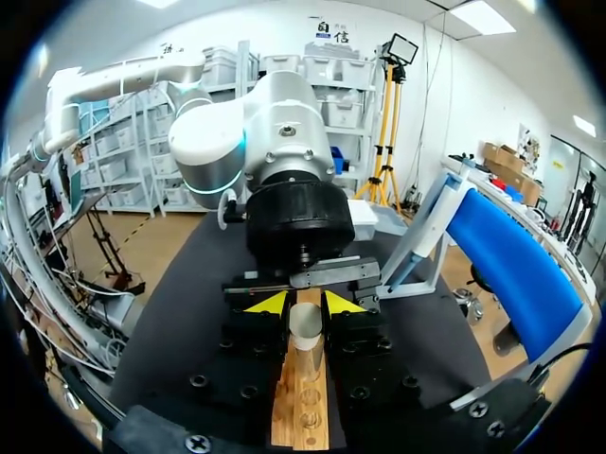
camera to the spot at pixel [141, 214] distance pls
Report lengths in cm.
207.6 centimeters

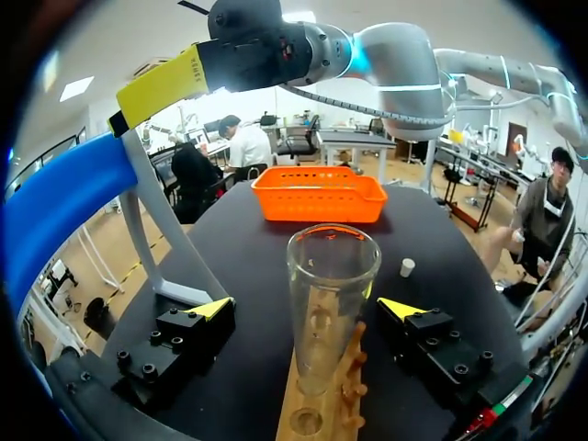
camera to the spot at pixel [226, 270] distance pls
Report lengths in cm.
32.7 centimeters

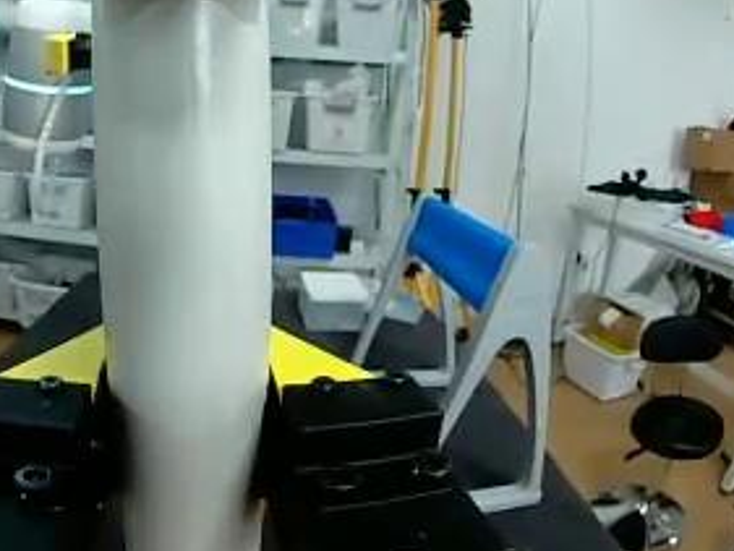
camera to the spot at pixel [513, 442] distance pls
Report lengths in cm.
65.3 centimeters

